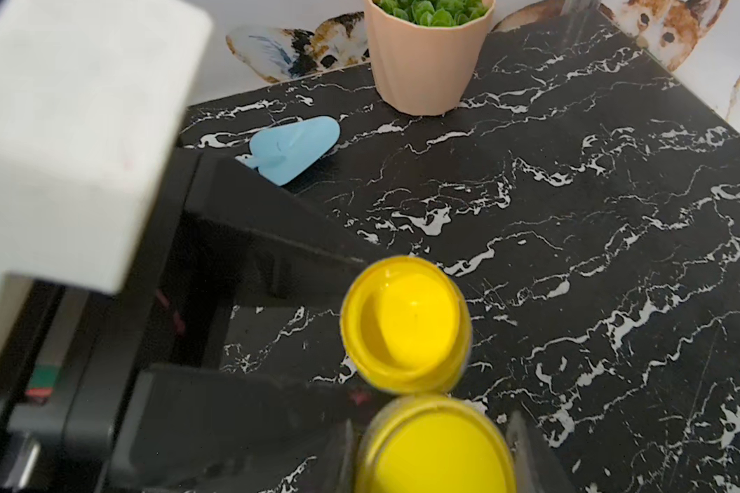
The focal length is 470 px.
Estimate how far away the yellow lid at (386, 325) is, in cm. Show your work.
Actual size: about 3.1 cm
Edge pixels: (341, 328), (468, 321)
Apparent size = sqrt((468 - 341)^2 + (328 - 321)^2) = 127 px
Depth = focal length * actual size / apparent size = 470 * 3.1 / 127 = 11.5 cm
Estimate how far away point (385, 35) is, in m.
0.453
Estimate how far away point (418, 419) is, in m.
0.088
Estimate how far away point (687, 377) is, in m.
0.384
